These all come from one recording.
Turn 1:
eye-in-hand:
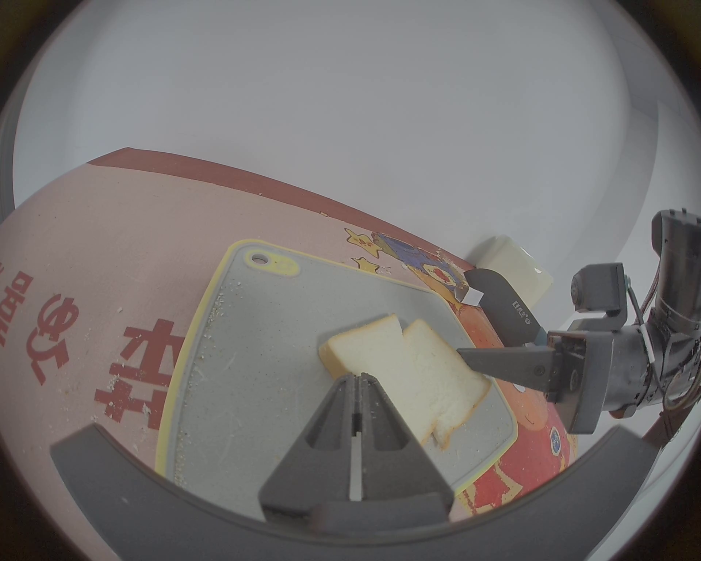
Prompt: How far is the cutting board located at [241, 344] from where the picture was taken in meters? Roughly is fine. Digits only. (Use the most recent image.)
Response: 0.09

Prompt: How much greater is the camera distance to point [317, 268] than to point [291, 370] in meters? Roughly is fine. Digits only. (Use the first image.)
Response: 0.08

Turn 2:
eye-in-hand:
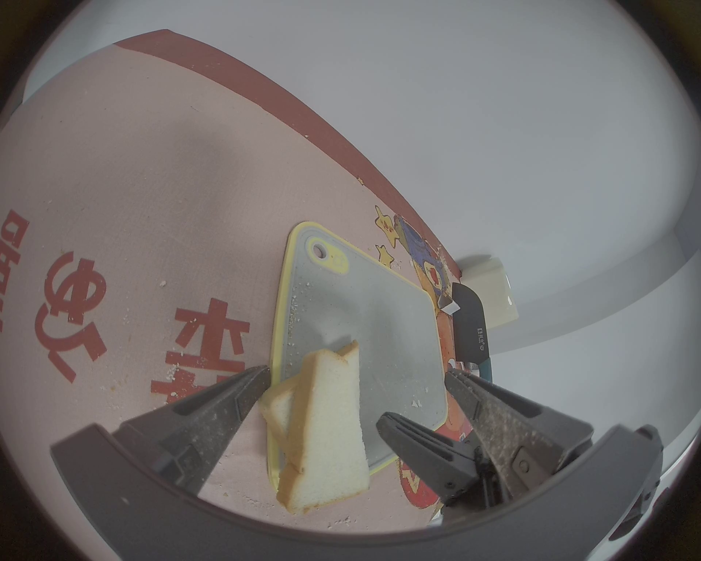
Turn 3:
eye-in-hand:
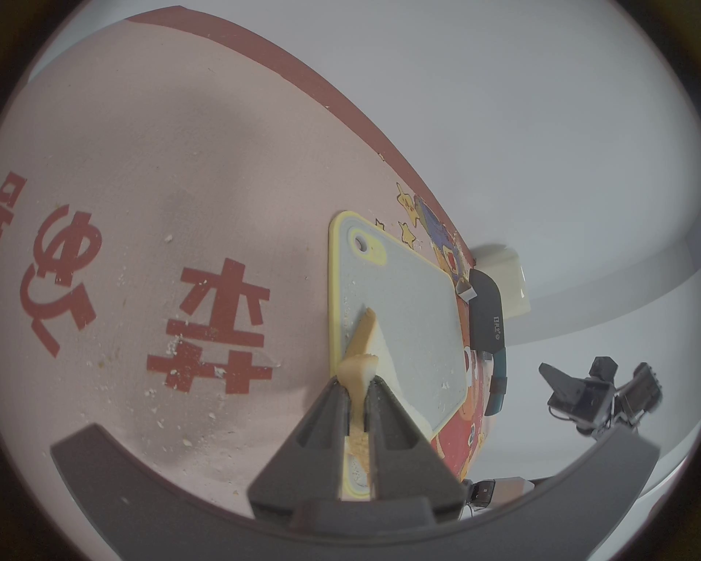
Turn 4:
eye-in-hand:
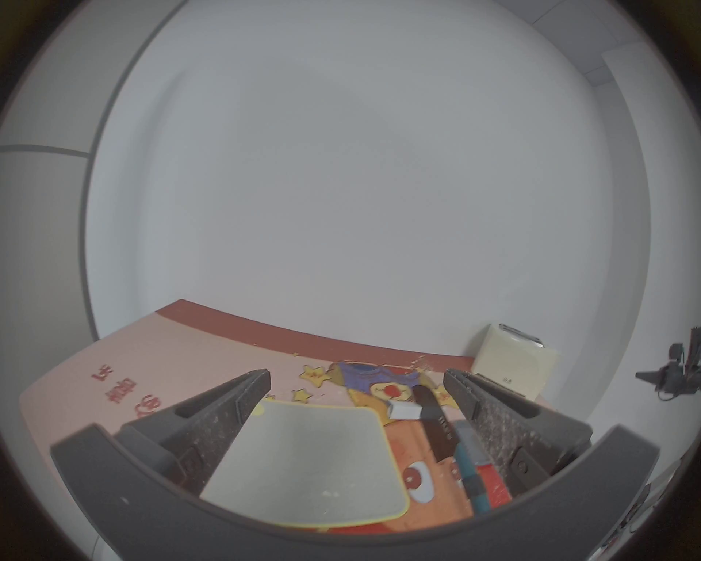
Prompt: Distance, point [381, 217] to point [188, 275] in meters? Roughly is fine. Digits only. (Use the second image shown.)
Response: 0.24

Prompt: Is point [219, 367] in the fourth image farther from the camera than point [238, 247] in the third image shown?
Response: Yes.

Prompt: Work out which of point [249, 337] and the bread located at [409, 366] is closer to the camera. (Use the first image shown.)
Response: point [249, 337]

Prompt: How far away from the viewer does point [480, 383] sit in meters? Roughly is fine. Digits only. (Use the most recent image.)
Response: 0.07

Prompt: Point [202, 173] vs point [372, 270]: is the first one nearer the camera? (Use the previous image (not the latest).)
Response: Yes.

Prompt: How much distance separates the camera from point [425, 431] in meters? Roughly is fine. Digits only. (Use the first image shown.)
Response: 0.08

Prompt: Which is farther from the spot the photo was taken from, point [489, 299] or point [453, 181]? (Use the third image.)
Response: point [453, 181]

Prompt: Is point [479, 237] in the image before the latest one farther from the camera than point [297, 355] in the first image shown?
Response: Yes.

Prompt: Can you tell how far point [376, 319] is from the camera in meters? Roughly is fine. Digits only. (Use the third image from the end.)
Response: 0.17

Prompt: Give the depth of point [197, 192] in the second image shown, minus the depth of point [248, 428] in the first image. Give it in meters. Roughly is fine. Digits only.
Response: 0.03

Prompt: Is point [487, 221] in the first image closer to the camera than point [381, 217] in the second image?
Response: No.

